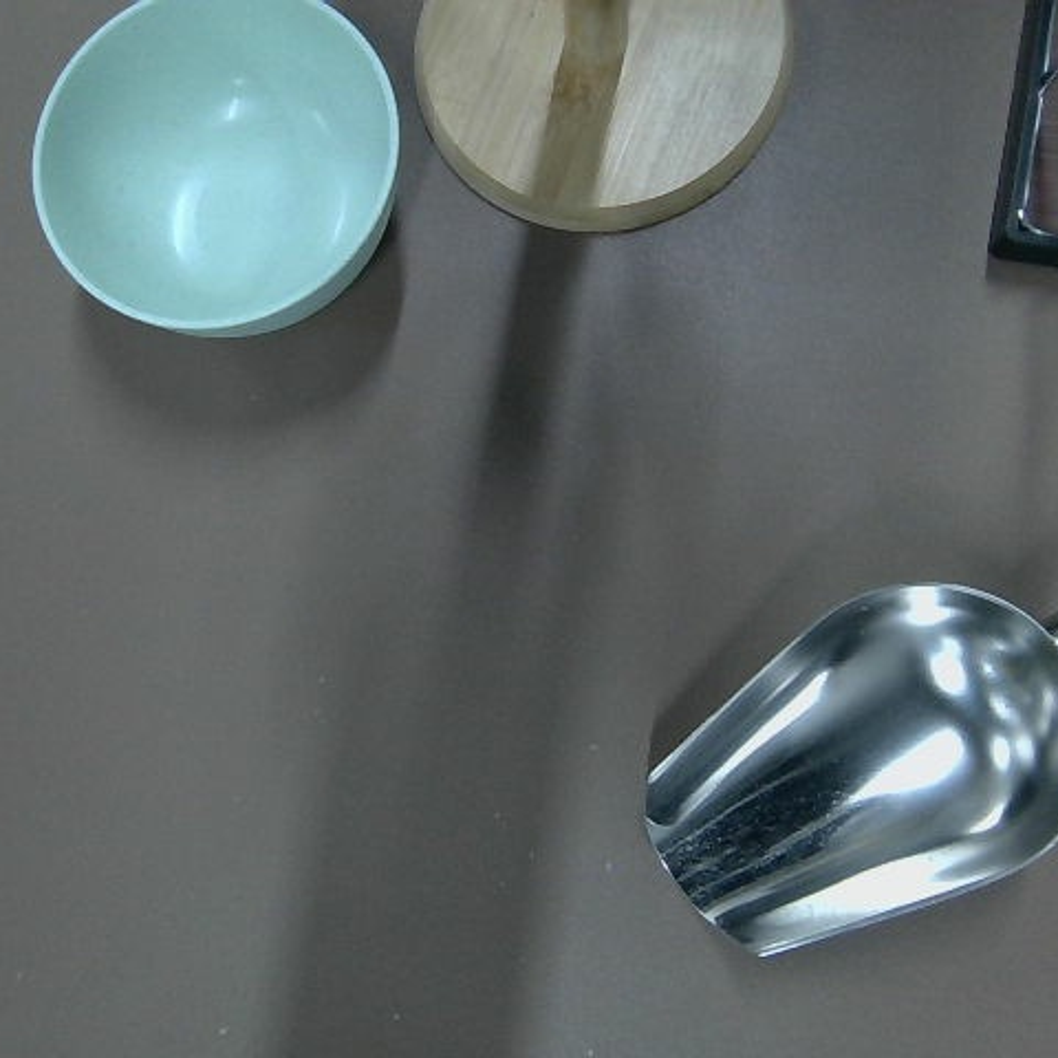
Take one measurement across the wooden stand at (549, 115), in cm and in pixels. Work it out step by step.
True span ≈ 13.7 cm
Edge pixels: (424, 115), (774, 115)
Span in pixels = 774 - 424 = 350 px
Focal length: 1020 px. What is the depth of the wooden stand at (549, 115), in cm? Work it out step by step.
Distance from the camera = focal length · true span / span in pixels = 1020 · 13.7 / 350 = 39.9 cm
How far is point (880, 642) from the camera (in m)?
0.337
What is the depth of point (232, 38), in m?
0.391
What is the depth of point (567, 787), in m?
0.373
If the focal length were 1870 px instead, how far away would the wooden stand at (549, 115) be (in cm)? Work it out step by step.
Distance from the camera = focal length · true span / span in pixels = 1870 · 13.7 / 350 = 73.2 cm
